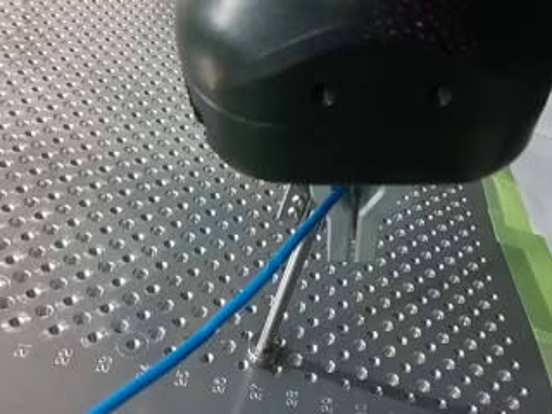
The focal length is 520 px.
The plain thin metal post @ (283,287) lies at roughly 26.1 cm from the camera.
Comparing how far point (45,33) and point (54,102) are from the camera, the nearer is point (54,102).
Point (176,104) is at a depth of 48.2 cm.
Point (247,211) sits 39.4 cm from the camera.
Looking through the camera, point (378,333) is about 33.1 cm away.
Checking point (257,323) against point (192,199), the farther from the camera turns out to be point (192,199).
